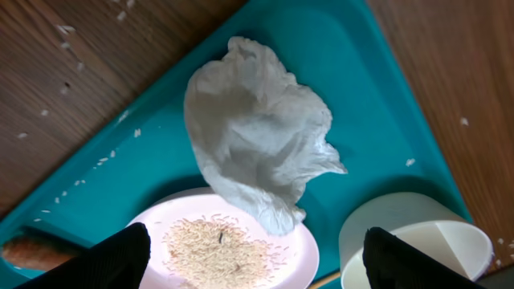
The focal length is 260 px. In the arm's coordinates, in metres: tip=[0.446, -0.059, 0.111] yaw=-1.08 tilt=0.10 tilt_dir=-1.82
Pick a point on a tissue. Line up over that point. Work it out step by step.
Tissue: at (258, 116)
Spot straight below the gripper: (246, 123)
Error right in the image ≈ 0.007 m
Error up in the image ≈ 0.005 m
Image right, in the arm's axes = (cos(yaw), sin(yaw)) = (cos(-1.08), sin(-1.08)) = (0.471, -0.882)
Image up, in the arm's axes = (-sin(yaw), cos(yaw)) = (0.882, 0.471)
Move = error right × image right + error up × image up = 0.007 × (0.471, -0.882) + 0.005 × (0.882, 0.471) = (0.008, -0.004) m
Goal = tip + move = (0.446, -0.059) + (0.008, -0.004) = (0.454, -0.063) m
Distance to move = √(0.008² + (-0.004)²) = 0.009 m
Lined up before the move (within 0.02 m)? 0.009 < 0.02, so yes
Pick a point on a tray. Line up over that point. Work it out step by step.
Tray: at (322, 34)
Spot straight below the gripper: (246, 123)
Error right in the image ≈ 0.047 m
Error up in the image ≈ 0.056 m
Image right, in the arm's axes = (cos(yaw), sin(yaw)) = (cos(-1.08), sin(-1.08)) = (0.471, -0.882)
Image up, in the arm's axes = (-sin(yaw), cos(yaw)) = (0.882, 0.471)
Move = error right × image right + error up × image up = 0.047 × (0.471, -0.882) + 0.056 × (0.882, 0.471) = (0.072, -0.015) m
Goal = tip + move = (0.446, -0.059) + (0.072, -0.015) = (0.518, -0.074) m
Distance to move = √(0.072² + (-0.015)²) = 0.074 m
Lined up before the move (within 0.02 m)? 0.074 ≥ 0.02, so no
